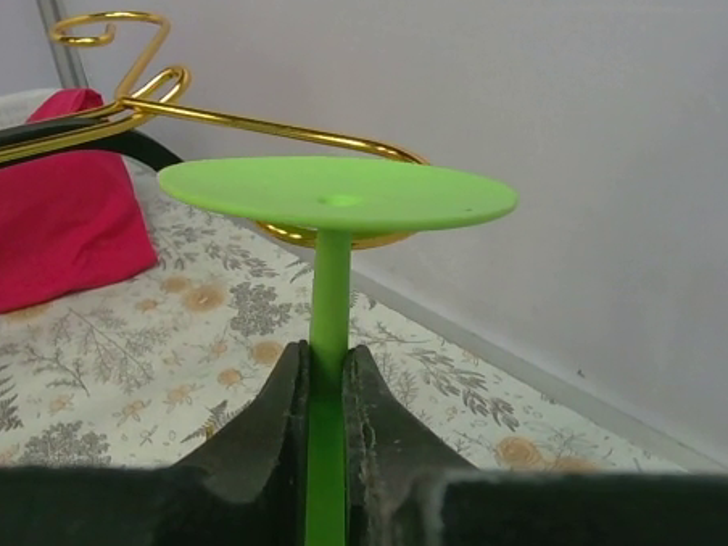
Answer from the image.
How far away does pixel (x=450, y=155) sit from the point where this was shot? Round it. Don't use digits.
forty-nine centimetres
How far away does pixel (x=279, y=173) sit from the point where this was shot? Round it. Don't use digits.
fourteen centimetres
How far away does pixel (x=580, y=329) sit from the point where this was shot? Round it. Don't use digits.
forty-eight centimetres
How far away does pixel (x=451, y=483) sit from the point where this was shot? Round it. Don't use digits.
three centimetres
